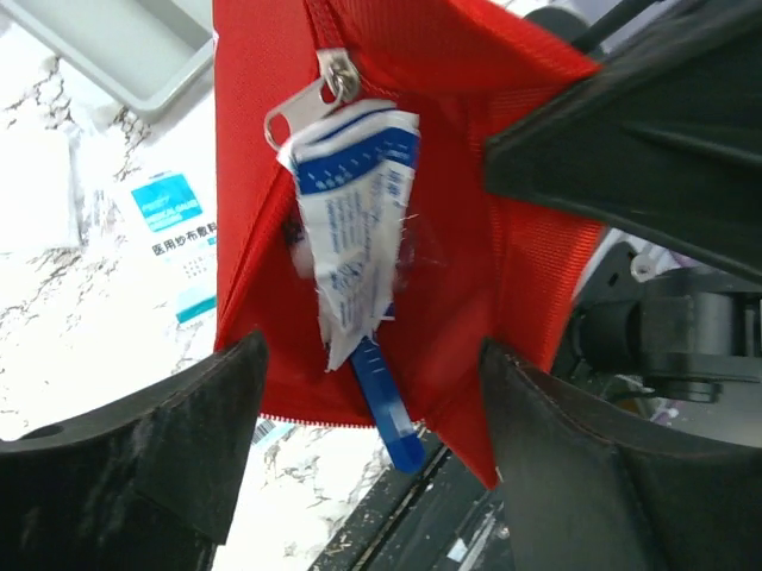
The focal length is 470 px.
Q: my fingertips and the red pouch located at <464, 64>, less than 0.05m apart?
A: no
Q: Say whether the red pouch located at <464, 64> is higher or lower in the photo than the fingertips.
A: The red pouch located at <464, 64> is higher in the photo.
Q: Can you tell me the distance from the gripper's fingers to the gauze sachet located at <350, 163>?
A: That's about 2.6in.
